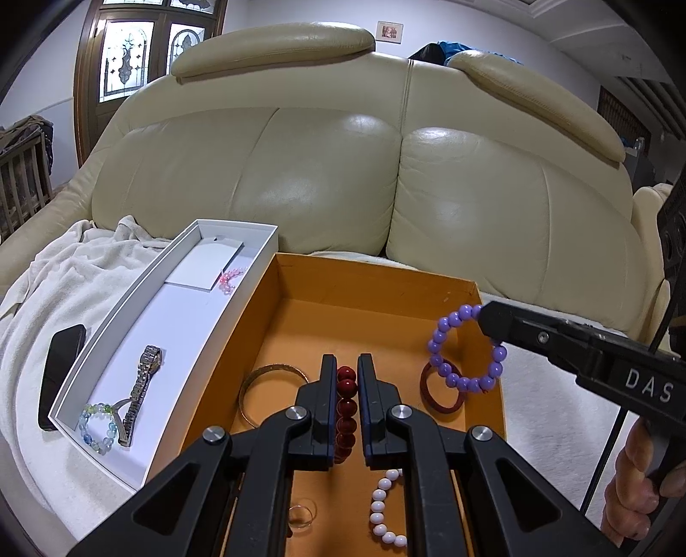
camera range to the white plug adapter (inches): No white plug adapter in this image
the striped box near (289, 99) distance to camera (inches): Striped box not visible
the metal watch distance from lens (inches): 7
depth at the orange box near (369, 283) (inches): 10
viewer distance to pixel (194, 190) (inches): 14
depth reading for the long white box near (180, 317) (inches): 10
